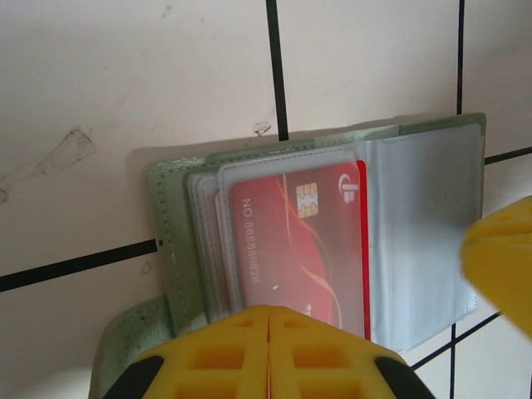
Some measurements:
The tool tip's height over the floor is two centimetres.
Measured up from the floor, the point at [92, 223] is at zero centimetres.
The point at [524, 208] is four centimetres above the floor.
